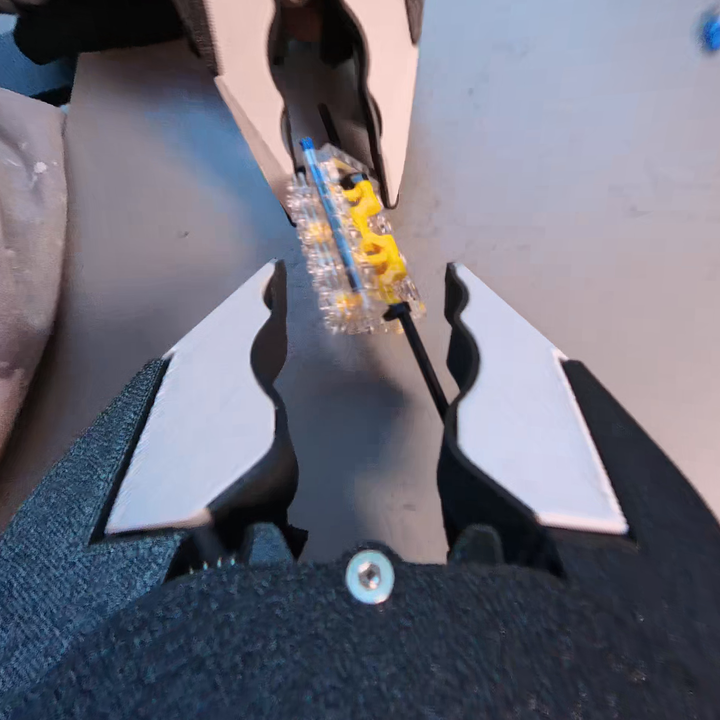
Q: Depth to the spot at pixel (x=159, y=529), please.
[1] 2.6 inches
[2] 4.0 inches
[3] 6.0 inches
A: [1]
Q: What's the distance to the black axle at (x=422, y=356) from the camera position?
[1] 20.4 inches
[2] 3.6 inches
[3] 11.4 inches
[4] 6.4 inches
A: [4]
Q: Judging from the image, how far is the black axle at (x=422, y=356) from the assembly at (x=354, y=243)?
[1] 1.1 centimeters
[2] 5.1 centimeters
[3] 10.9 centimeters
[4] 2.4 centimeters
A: [2]
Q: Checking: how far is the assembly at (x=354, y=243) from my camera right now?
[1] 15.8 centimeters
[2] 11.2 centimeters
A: [1]
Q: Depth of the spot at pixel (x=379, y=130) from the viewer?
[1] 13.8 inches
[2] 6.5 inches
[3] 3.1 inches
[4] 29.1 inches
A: [2]
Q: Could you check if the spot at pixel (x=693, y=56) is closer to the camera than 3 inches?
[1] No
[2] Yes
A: [1]
